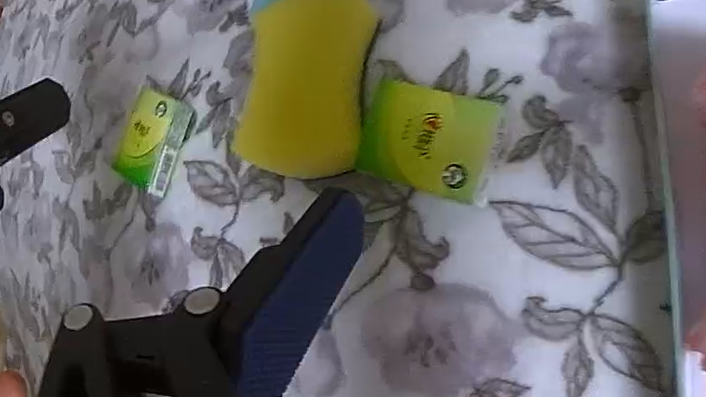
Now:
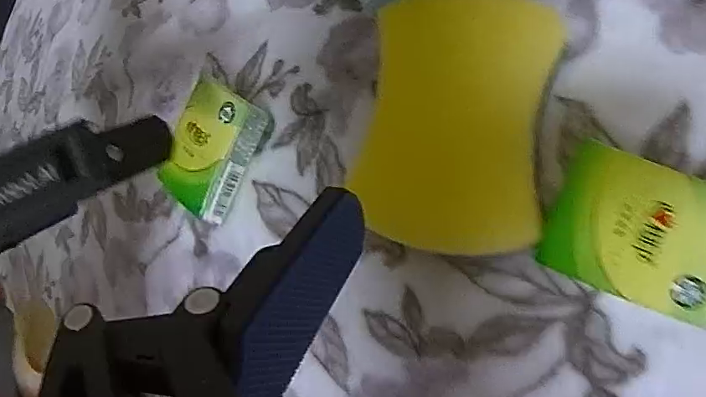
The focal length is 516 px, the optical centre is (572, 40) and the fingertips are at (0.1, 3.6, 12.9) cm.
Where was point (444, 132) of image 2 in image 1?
[290, 87]
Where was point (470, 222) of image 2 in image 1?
[311, 152]
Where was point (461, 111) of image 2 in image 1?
[300, 72]
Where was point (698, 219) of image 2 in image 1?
[458, 122]
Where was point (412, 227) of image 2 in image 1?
[275, 162]
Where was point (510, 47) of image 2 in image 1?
[333, 28]
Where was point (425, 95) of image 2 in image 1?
[278, 66]
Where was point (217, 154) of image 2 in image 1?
[155, 140]
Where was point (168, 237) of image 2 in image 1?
[126, 222]
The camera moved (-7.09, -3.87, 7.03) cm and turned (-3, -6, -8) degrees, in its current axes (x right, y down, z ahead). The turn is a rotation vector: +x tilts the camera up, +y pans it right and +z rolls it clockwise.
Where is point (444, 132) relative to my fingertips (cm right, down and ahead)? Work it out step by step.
Match in image 1: (290, 87)
Lens distortion: large, but it mostly cancels out here
Corrected for the turn = (290, 87) rotated by (3, 6, 8) degrees = (355, 24)
Disparity in y = 24 - 132 = -108 px
Pixels from centre = 24 - 40 = -16 px
Depth = (focal length * move down - pixels from centre * move ahead) / disparity = (516 * (-3.87) - (-16) * 7.03) / (-108) = (-1996.92 - (-112.48)) / (-108) = -1884.44 / (-108) = 17.4 cm
Right of the camera ~ -4.5 cm
Down from the camera ~ 3.2 cm
Offset = (right, down, depth) - fingertips = (-4.5, 3.2, 17.4) - (0.1, 3.6, 12.9) = (-4.6, -0.4, 4.5) cm
If I closed now, would that point be between the fingertips? no
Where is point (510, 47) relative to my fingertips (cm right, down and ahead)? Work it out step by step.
Match in image 1: (333, 28)
Lens distortion: too large to triangulate
Depth by eye ~ 17.5 cm
Right of the camera = (x - centre x) * depth / focal length = (510 - 572) * 17.5 / 516 = -2.1 cm
Down from the camera = (y - centre y) * depth / focal length = (47 - 40) * 17.5 / 516 = 0.2 cm
Offset = (right, down, depth) - fingertips = (-2.1, 0.2, 17.5) - (0.1, 3.6, 12.9) = (-2.2, -3.4, 4.6) cm
If I closed now, would that point be between the fingertips? no
